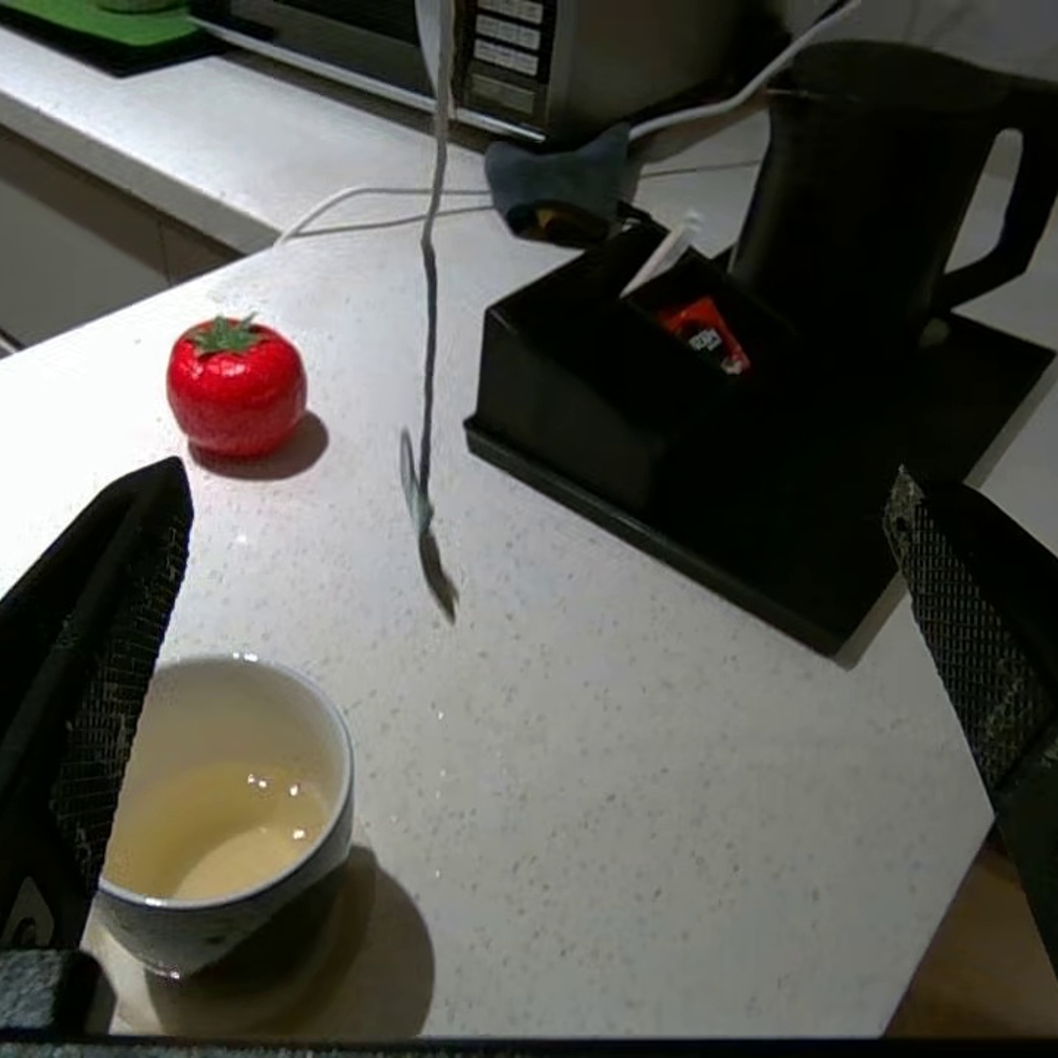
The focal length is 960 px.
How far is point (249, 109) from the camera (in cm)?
91.7
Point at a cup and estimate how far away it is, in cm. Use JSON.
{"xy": [229, 835], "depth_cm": 34.9}
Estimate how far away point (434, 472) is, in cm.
54.4
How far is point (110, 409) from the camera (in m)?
0.569
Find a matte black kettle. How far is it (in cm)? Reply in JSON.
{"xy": [889, 115], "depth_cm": 49.5}
